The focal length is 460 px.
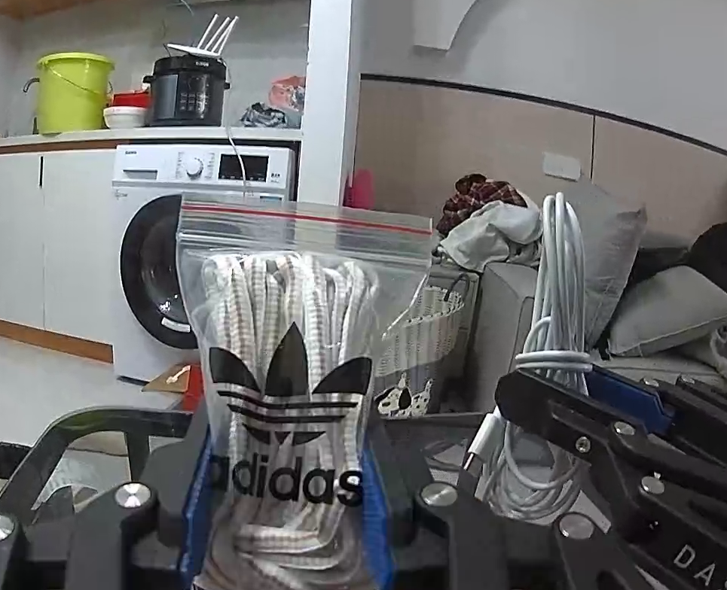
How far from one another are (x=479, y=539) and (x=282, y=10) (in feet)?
6.803

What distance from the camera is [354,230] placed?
5.38 inches

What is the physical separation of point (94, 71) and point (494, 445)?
1830 millimetres

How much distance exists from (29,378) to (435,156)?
1767 mm

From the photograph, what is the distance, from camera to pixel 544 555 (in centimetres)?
6.8

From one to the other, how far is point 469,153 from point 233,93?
1007 millimetres

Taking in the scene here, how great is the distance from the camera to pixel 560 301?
0.153 meters

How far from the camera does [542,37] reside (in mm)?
1652

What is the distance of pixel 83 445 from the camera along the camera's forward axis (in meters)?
0.469

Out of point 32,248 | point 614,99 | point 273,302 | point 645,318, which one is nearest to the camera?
point 273,302

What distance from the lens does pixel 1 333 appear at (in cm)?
155.7

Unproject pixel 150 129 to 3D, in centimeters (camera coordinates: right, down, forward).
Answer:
(-66.7, -53.5, 130.2)

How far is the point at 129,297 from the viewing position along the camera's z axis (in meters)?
1.334

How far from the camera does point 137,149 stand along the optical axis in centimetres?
128.8

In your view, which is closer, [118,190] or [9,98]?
[118,190]

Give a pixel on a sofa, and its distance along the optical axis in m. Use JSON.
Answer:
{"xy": [502, 320], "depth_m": 1.286}

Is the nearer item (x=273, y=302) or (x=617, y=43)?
(x=273, y=302)

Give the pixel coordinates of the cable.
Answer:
(553, 314)

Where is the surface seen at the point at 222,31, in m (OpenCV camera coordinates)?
(-0.452, -0.908, 1.352)
